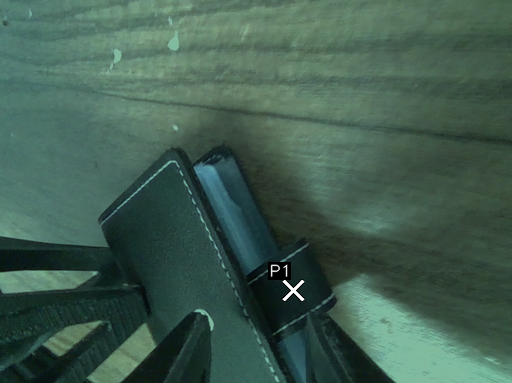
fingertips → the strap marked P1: 0.018 metres
